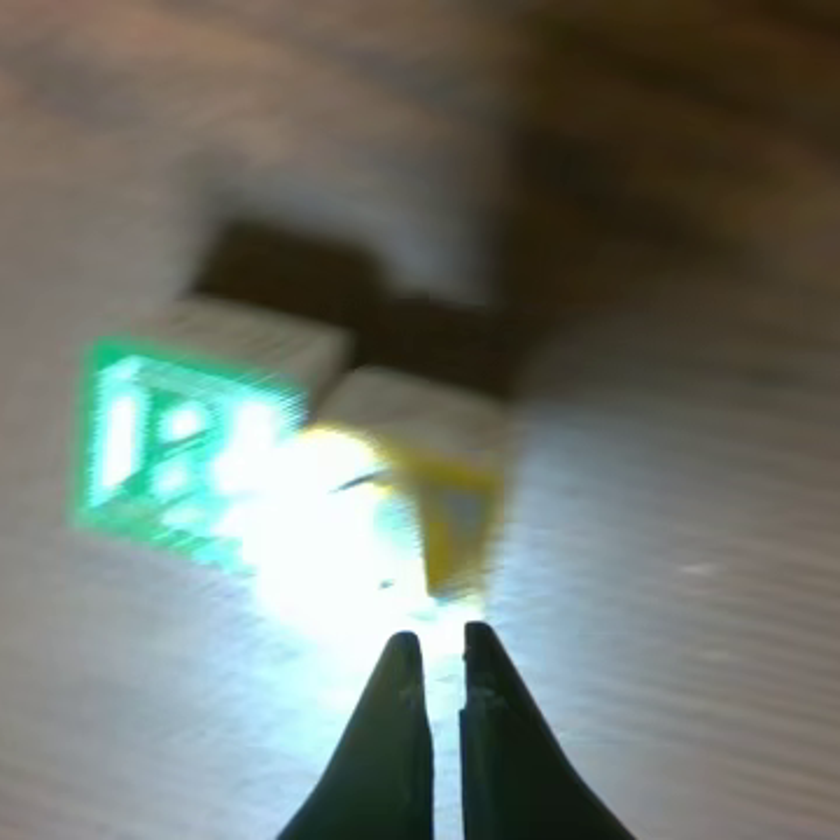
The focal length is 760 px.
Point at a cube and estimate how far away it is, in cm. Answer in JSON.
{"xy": [204, 386], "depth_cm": 10.0}
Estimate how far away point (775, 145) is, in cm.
11.1
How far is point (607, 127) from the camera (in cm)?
11.3
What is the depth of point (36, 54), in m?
0.121
